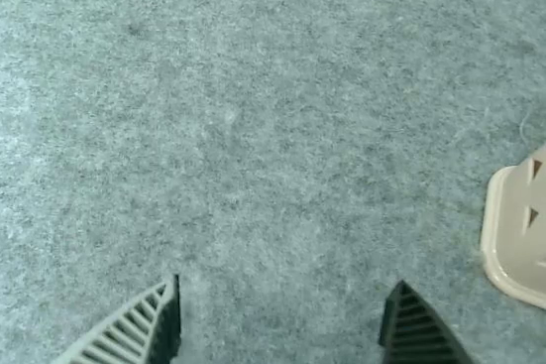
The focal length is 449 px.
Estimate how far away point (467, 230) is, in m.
0.191
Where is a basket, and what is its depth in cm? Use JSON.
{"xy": [518, 243], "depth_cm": 17.0}
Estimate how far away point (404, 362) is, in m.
0.096
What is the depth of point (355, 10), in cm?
23.6
